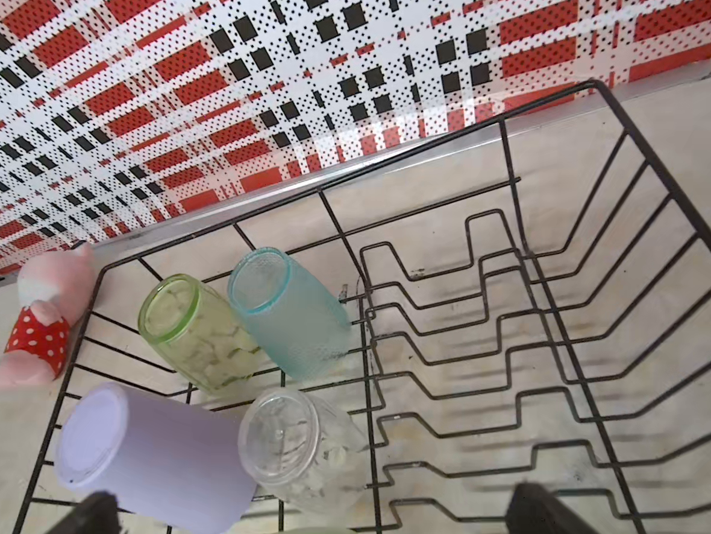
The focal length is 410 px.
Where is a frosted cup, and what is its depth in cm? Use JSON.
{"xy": [148, 448], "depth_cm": 25.1}
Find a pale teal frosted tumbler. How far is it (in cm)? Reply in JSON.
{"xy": [289, 310], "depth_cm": 29.1}
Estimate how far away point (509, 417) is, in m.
0.294
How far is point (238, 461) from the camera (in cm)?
31.3
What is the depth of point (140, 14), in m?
0.418
